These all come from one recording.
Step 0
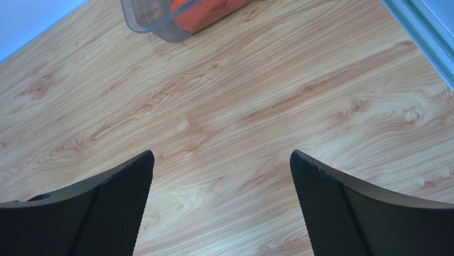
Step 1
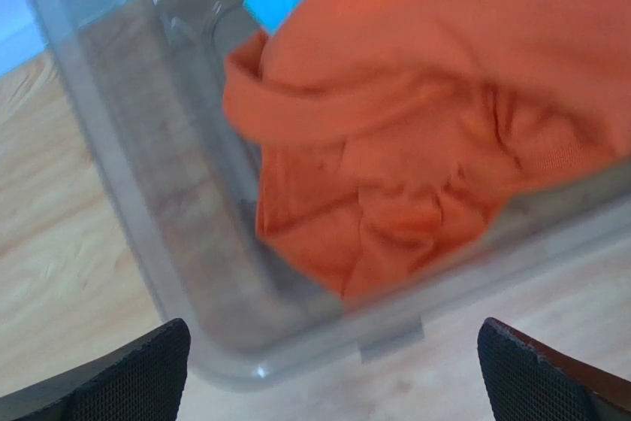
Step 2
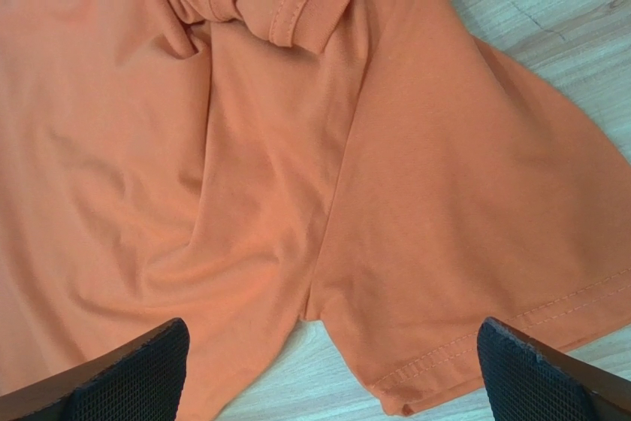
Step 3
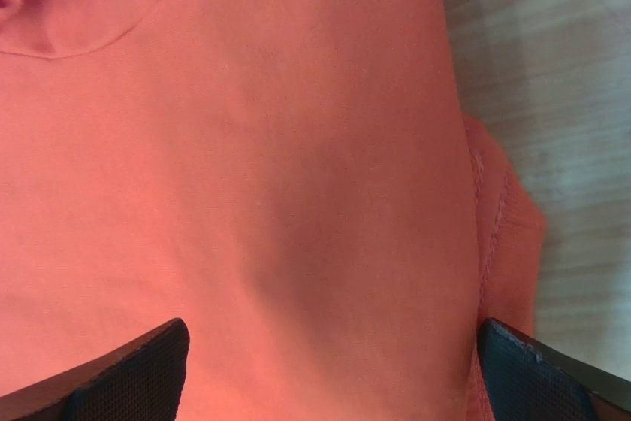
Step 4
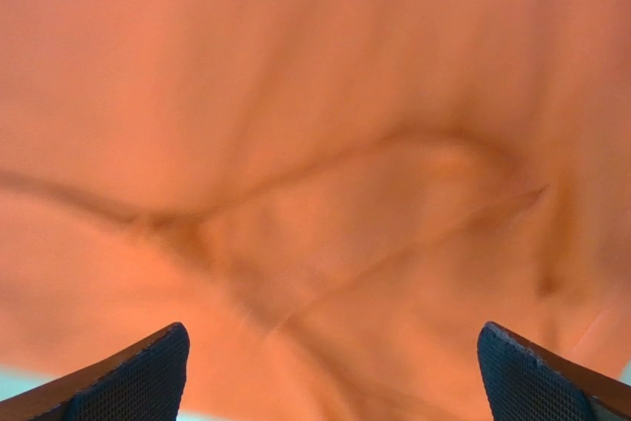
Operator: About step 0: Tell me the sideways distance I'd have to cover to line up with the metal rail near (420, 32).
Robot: 263 millimetres to the right
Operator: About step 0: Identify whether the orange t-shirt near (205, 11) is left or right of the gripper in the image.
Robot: Left
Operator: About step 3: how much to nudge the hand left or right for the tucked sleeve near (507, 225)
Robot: 49 millimetres to the right
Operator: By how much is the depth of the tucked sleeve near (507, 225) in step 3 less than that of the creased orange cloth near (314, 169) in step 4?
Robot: 80 millimetres
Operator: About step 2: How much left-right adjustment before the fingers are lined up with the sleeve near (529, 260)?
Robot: 87 millimetres to the right
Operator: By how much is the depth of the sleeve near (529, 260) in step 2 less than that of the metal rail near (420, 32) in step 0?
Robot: 84 millimetres
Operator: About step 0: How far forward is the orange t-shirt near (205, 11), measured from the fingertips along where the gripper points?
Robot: Approximately 304 millimetres
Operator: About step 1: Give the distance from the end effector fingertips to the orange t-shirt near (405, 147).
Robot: Approximately 145 millimetres
